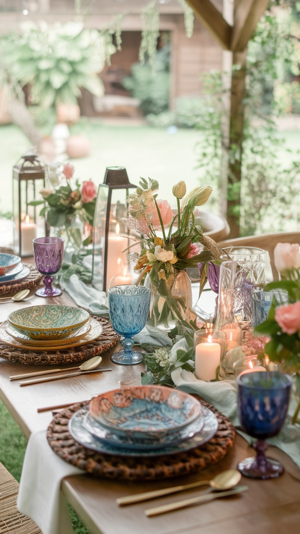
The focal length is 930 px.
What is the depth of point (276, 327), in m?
1.69
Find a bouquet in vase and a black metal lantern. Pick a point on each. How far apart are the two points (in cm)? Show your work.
Bouquet in vase: at (169, 248), depth ~ 227.0 cm
Black metal lantern: at (111, 228), depth ~ 275.6 cm
Difference across the image ~ 17.8 cm
Depth difference = 275.6 - 227.0 = 48.6 cm
Straight-line distance = sqrt(difference across the image**2 + depth difference**2) = sqrt(17.8**2 + 48.6**2) = 51.8 cm
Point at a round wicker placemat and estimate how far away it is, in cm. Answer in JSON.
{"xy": [138, 464], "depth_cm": 165.1}
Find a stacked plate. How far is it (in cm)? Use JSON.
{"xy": [144, 422], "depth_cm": 173.5}
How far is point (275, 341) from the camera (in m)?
1.69
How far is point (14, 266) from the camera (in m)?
2.83
